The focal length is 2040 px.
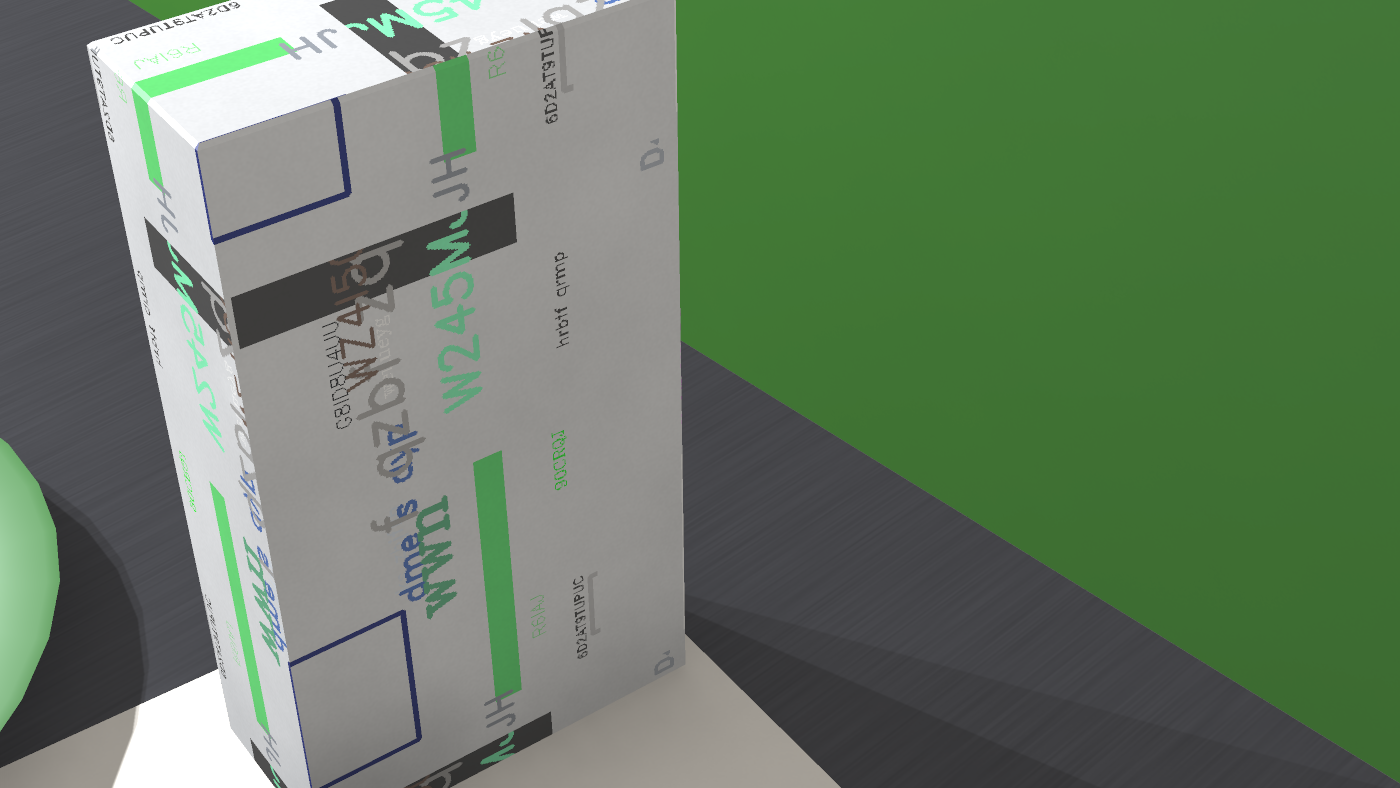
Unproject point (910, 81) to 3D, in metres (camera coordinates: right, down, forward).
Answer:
(0.063, -0.093, 0.609)

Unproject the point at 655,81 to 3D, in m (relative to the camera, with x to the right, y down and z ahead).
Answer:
(-0.008, -0.057, 0.371)

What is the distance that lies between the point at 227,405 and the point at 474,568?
70 millimetres

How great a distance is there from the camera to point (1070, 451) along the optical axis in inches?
24.70

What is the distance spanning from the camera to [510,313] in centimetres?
37.8

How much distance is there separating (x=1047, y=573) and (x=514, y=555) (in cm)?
14.5

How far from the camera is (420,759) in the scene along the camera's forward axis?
0.426 meters

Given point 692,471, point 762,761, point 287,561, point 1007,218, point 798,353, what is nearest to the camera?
point 287,561

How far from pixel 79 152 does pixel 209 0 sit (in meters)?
0.290

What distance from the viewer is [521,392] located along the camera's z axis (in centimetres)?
39.0

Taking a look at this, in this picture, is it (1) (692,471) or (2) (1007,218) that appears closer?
(1) (692,471)

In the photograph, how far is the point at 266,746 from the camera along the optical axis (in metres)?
0.429

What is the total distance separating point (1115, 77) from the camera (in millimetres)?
550

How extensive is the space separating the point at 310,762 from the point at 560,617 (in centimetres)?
6.0

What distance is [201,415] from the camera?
1.231 ft

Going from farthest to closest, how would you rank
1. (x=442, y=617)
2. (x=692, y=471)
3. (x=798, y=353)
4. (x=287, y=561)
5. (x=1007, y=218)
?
(x=798, y=353)
(x=1007, y=218)
(x=692, y=471)
(x=442, y=617)
(x=287, y=561)

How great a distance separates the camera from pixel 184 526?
507 mm

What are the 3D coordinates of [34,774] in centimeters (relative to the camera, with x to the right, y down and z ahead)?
(-14.4, 8.2, 44.1)

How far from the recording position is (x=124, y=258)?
1.976ft

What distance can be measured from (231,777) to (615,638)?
0.088 metres

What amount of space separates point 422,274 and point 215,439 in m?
0.051

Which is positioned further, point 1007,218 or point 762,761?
point 1007,218

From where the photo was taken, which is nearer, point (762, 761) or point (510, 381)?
point (510, 381)
